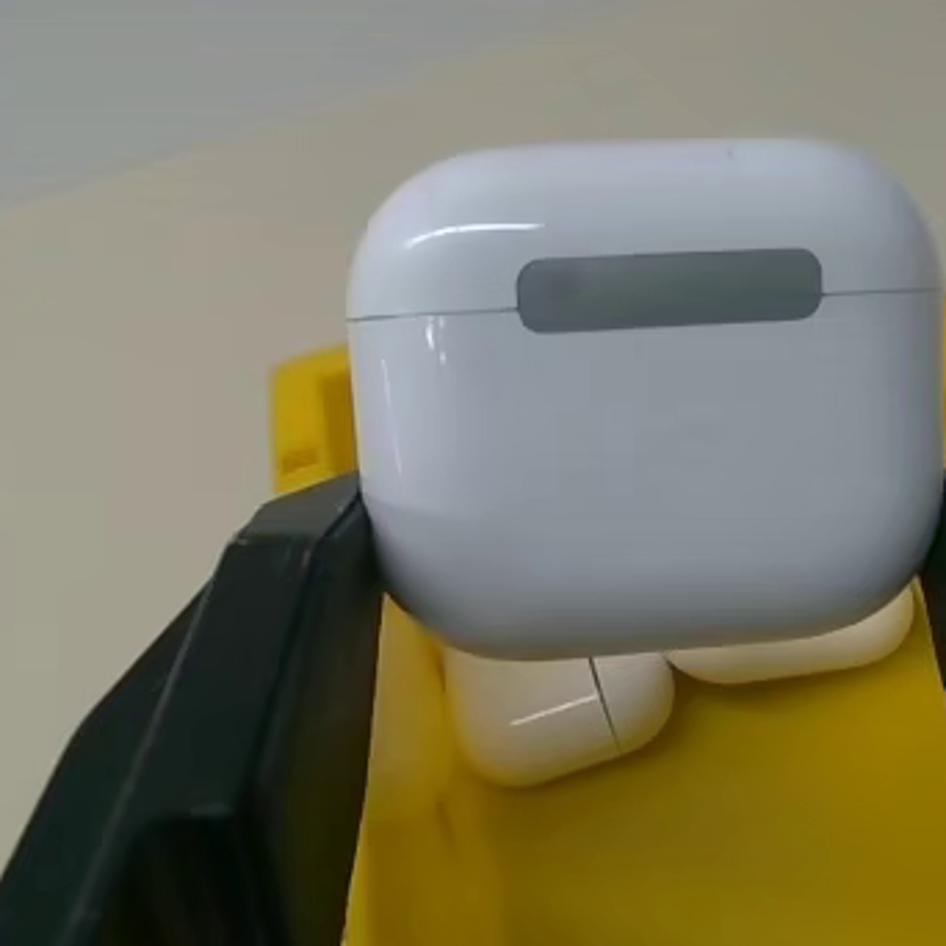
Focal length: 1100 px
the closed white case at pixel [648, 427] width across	5cm
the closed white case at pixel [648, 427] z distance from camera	9cm
